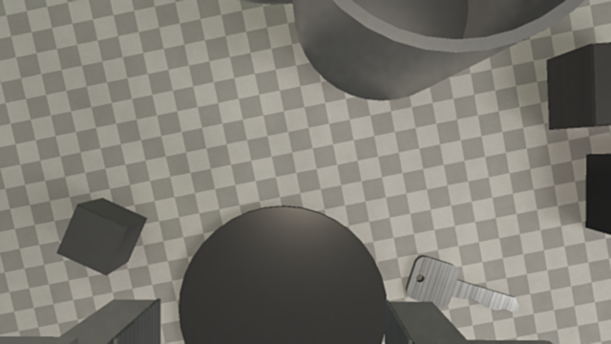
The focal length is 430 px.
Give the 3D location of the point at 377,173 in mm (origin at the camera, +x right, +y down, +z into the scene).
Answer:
(35, 1, 208)

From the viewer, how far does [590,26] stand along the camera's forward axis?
0.664 feet

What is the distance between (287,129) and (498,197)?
0.108m

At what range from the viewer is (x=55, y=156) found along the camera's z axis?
0.209 m

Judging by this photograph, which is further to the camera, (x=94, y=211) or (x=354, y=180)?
(x=354, y=180)

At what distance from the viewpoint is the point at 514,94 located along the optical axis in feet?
0.671

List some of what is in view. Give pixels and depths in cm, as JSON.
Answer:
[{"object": "key", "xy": [449, 286], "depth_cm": 20.7}, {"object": "cube", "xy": [101, 235], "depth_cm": 18.6}, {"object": "coaster", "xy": [283, 283], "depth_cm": 20.7}]

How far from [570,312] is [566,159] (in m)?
0.076

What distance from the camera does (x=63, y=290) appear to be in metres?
0.213

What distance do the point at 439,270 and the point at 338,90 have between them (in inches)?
3.95

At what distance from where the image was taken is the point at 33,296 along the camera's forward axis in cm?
21.3

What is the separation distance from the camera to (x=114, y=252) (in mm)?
187

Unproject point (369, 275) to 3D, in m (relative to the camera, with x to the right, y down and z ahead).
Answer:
(0.031, 0.050, 0.206)

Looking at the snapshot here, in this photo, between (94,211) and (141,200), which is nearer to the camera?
(94,211)

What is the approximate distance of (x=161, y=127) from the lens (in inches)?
8.16

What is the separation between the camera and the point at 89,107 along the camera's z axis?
207 mm

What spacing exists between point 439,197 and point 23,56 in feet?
0.699
